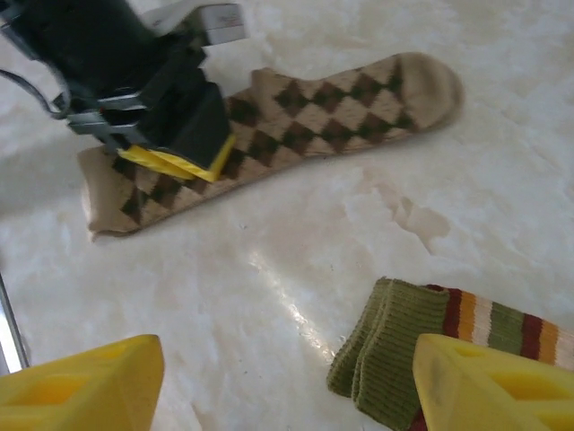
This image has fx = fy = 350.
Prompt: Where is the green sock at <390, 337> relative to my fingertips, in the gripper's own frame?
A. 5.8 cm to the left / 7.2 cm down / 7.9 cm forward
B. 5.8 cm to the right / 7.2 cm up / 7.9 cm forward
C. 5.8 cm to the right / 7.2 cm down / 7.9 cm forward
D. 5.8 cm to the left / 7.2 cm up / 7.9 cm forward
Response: C. 5.8 cm to the right / 7.2 cm down / 7.9 cm forward

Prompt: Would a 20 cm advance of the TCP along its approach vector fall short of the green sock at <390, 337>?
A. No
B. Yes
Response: A. No

